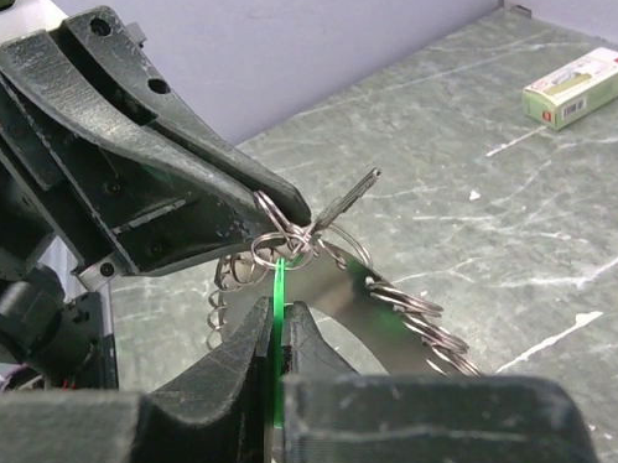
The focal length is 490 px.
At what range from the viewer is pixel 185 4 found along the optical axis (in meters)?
0.641

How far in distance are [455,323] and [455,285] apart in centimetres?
4.3

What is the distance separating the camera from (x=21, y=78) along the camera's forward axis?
0.169 metres

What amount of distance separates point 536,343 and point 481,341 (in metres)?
0.043

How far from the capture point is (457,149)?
0.589 m

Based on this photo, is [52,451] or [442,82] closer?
[52,451]

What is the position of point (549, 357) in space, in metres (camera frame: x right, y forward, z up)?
(0.192, 0.386, -0.101)

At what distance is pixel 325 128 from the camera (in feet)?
2.335

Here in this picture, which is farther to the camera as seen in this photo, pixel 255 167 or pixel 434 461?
pixel 255 167

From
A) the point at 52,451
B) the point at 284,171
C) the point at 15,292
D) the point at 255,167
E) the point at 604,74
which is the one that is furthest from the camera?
the point at 284,171

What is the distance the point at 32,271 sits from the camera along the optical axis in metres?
0.462

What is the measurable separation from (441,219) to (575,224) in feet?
0.414

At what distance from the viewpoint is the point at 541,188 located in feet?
1.658

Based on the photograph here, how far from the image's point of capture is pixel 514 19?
2.448 ft

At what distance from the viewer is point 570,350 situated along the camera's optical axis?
38.4cm

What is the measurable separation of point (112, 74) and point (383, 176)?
1.469 ft

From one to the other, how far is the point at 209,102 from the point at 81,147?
1.859ft

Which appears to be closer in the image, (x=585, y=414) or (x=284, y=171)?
(x=585, y=414)

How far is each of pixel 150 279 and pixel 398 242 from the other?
31.4 cm

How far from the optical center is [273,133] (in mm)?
751

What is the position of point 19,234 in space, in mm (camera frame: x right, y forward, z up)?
(-179, 296, -2)

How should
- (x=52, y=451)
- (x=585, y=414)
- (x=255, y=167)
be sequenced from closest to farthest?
(x=52, y=451), (x=255, y=167), (x=585, y=414)

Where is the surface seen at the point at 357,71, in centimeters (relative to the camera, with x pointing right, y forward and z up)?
(7.7, 78.8, 25.6)
